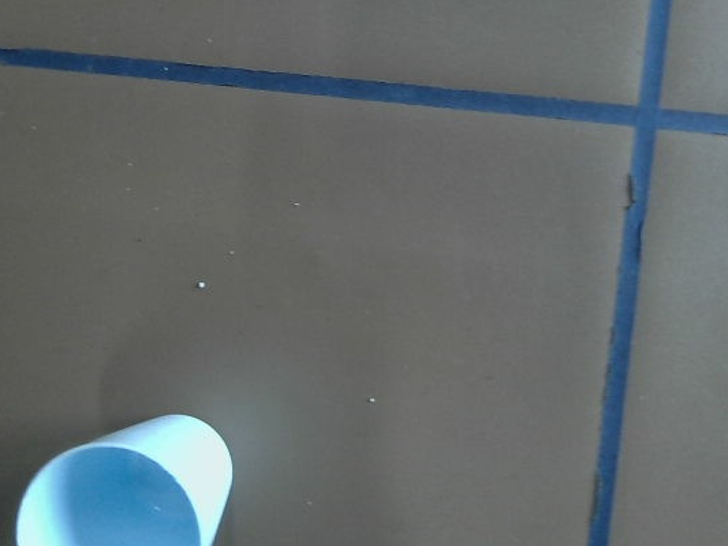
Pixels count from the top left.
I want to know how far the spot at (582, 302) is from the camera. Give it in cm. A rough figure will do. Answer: I'd estimate 32 cm.
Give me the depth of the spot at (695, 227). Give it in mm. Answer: 314 mm from the camera.
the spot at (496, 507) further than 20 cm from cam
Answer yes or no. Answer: yes
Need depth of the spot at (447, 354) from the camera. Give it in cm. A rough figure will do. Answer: Roughly 32 cm.
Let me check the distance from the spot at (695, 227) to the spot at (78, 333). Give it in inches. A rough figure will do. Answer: They're about 13 in apart.
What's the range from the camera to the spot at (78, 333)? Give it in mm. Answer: 332 mm or so.
